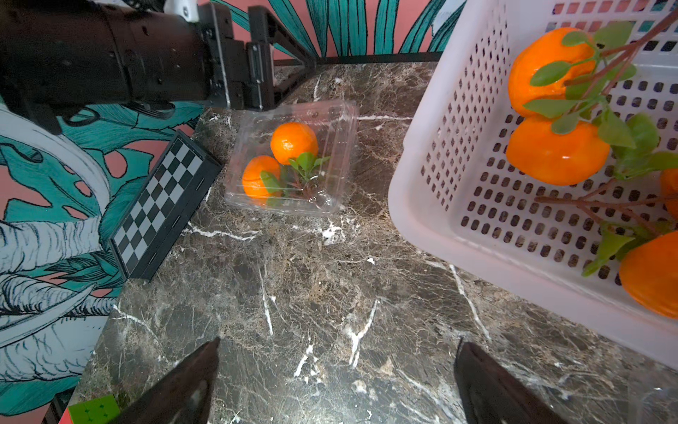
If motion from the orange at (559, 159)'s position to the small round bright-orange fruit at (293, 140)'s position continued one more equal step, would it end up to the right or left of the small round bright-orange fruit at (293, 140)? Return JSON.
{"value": "left"}
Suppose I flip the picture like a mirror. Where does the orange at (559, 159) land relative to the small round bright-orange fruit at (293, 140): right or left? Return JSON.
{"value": "left"}
